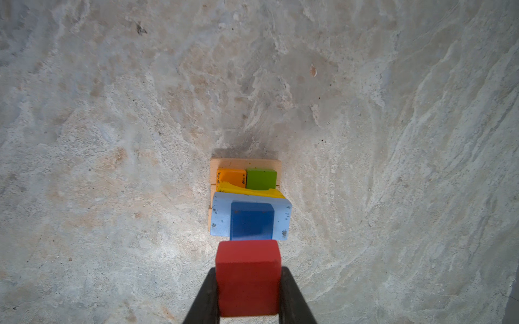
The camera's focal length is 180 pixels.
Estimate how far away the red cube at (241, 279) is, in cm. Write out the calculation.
True span: about 2.9 cm
Edges: (216, 279), (280, 279)
Apparent span = 280 - 216 = 64 px
Depth = focal length * true span / apparent span = 180 * 2.9 / 64 = 8.2 cm
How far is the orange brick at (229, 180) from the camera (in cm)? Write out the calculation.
True span: about 2.8 cm
Edges: (216, 180), (246, 180)
Apparent span = 246 - 216 = 30 px
Depth = focal length * true span / apparent span = 180 * 2.8 / 30 = 16.8 cm
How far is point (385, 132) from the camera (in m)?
0.217
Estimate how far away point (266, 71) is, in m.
0.192
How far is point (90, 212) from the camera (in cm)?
19.5
